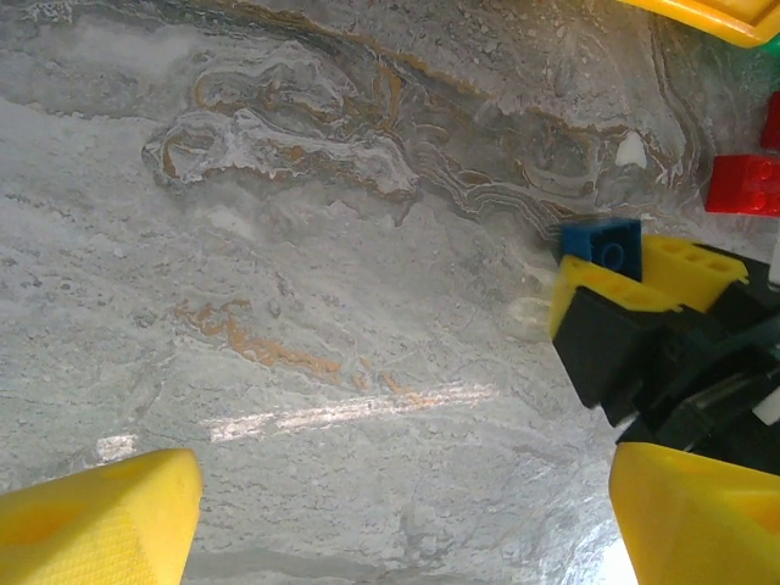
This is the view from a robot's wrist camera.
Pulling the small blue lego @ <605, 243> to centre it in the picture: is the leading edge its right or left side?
left

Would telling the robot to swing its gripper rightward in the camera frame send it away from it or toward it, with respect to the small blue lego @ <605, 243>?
toward it

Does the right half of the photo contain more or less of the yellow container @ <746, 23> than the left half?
more

